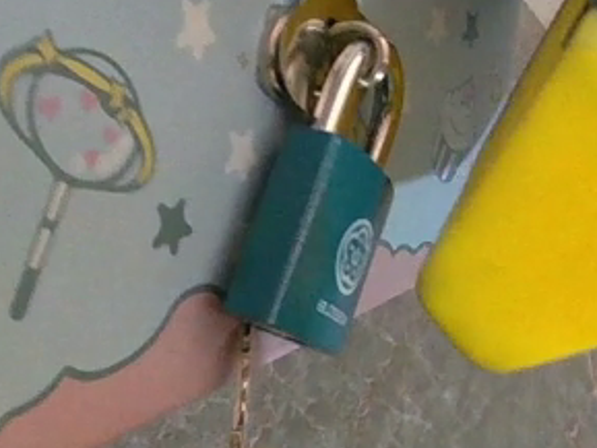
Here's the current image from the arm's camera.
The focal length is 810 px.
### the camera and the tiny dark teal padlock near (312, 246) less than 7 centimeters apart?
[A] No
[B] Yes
A

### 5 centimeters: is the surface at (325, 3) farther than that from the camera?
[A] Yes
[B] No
A

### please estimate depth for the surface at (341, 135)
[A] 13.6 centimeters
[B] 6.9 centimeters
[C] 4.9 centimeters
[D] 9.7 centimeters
D

